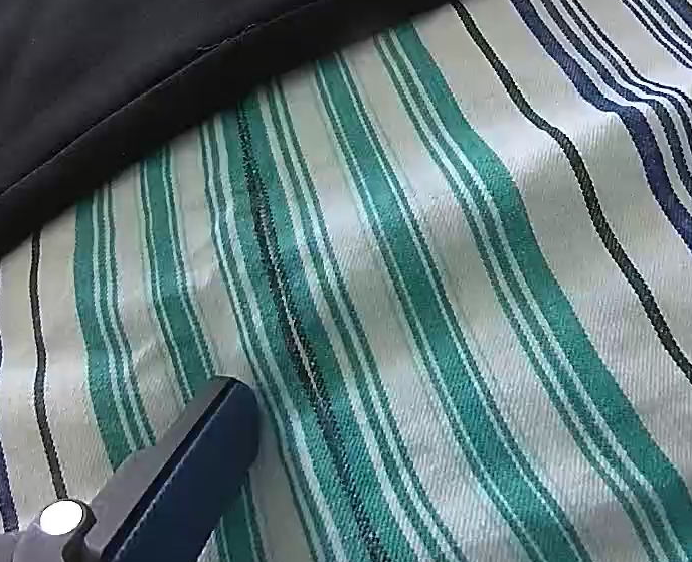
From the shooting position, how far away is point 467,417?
0.362 ft

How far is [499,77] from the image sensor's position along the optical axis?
145 mm

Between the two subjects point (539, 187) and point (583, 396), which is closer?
point (583, 396)

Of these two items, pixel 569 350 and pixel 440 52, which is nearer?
pixel 569 350

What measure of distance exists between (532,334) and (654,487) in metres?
0.04

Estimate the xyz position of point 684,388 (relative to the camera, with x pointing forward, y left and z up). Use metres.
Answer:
(0.099, -0.060, -0.022)

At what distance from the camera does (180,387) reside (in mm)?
125

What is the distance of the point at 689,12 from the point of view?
0.466 ft

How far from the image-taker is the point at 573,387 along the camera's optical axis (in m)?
0.11

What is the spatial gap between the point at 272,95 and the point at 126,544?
0.12 m

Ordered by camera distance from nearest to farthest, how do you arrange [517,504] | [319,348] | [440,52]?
[517,504] < [319,348] < [440,52]

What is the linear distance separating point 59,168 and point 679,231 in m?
0.15

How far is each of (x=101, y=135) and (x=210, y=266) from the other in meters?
0.05

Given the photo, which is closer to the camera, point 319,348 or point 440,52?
point 319,348

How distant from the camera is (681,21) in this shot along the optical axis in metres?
0.14

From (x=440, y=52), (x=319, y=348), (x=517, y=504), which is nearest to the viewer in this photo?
(x=517, y=504)

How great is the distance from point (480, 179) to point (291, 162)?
0.149ft

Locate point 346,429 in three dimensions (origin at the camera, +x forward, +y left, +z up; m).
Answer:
(0.116, 0.001, -0.028)

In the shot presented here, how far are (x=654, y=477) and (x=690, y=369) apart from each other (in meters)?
0.02

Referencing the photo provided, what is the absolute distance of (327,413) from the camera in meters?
0.12

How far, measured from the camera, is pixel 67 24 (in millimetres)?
177

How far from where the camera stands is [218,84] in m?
0.16

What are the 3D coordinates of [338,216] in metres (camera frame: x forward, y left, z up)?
(0.134, 0.002, 0.014)
